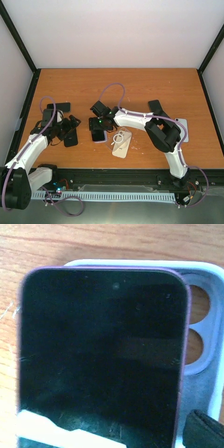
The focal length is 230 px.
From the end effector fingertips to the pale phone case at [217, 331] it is 2.5 inches.
